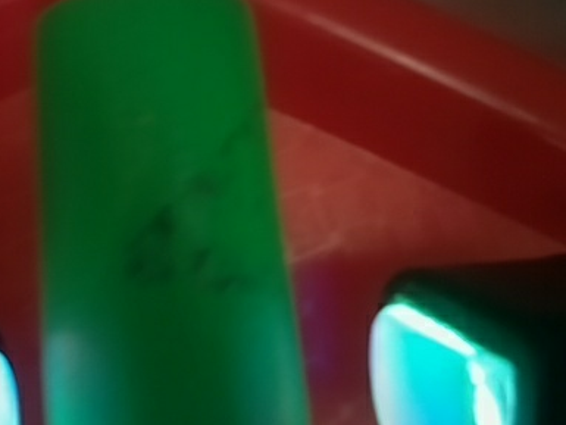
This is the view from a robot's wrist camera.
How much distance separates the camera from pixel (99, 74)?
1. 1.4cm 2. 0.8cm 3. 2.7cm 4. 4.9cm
4
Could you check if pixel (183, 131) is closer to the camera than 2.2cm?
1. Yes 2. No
2
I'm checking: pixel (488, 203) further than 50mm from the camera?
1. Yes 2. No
1
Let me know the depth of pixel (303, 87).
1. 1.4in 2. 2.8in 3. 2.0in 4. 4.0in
2
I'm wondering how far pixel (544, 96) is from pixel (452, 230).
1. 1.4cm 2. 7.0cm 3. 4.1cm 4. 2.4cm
4
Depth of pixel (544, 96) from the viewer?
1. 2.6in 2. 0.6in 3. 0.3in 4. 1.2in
1
